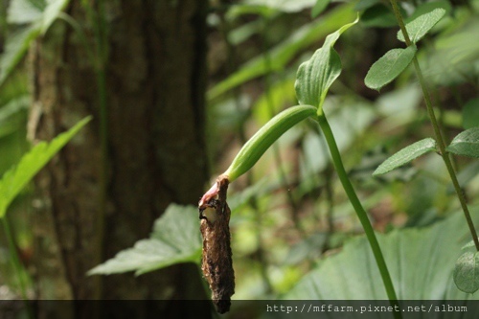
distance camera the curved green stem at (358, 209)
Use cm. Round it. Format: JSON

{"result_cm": 26}

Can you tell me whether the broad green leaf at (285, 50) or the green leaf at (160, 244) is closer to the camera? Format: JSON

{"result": "green leaf"}

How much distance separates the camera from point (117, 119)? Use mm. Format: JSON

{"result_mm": 411}

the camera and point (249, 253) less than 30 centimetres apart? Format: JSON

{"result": false}

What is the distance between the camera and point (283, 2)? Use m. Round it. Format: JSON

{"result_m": 0.42}

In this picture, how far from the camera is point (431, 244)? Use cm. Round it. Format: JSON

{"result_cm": 33}

